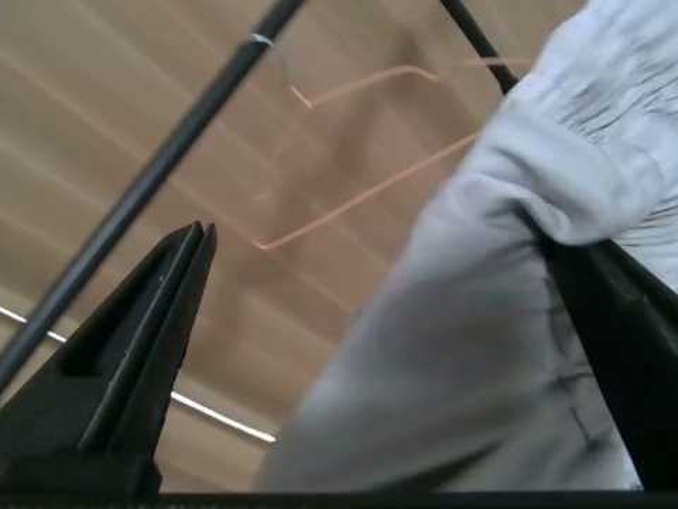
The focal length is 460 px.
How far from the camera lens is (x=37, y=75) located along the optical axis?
0.590 m

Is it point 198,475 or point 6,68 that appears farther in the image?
point 198,475

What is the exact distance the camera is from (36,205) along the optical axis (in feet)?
2.009

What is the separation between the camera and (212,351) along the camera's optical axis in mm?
771

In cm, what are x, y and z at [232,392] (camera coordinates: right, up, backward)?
(-18.4, -23.7, -79.1)

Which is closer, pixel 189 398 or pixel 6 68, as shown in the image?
pixel 6 68

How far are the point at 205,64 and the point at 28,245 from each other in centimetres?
35.7

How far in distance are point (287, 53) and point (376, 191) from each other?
29.2 centimetres

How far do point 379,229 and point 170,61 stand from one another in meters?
0.462

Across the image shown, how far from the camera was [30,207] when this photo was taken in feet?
1.998

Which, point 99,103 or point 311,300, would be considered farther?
point 311,300

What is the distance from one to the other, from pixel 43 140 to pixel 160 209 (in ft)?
0.561

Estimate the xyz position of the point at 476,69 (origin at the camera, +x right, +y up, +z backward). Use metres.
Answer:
(0.291, 0.390, -0.963)

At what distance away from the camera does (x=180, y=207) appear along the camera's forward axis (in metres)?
0.707

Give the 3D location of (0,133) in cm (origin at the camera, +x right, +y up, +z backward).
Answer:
(-42.8, 15.3, -58.0)

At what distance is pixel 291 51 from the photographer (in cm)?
75.6

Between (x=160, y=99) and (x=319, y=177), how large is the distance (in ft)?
0.933

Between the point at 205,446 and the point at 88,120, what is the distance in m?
0.546

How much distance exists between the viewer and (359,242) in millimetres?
882

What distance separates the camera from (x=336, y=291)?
87.9 centimetres

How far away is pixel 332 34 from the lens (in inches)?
31.02
